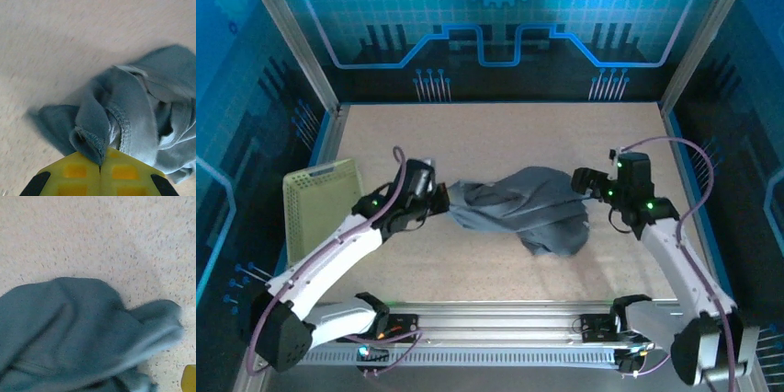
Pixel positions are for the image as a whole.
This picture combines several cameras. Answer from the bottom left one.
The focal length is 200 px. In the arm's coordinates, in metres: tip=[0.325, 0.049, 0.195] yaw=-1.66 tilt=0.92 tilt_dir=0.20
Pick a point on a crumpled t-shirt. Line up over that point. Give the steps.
Crumpled t-shirt: pixel (61, 339)
Going straight down, the gripper lands at: (129, 382)
Offset right in the picture ≈ -0.086 m
Offset up in the picture ≈ 0.058 m
Picture right, in the arm's axes = (cos(yaw), sin(yaw)) = (cos(-1.66), sin(-1.66)) = (-0.089, -0.996)
Picture up, in the arm's axes = (-sin(yaw), cos(yaw)) = (0.996, -0.089)
Move = offset right × picture right + offset up × picture up = -0.086 × (-0.089, -0.996) + 0.058 × (0.996, -0.089) = (0.065, 0.080) m
Target = tip + move = (0.325, 0.049) + (0.065, 0.080) = (0.390, 0.129) m
Distance to move = √(0.065² + 0.080²) = 0.103 m
Already lined up (within 0.02 m)? 0.103 ≥ 0.02, so no
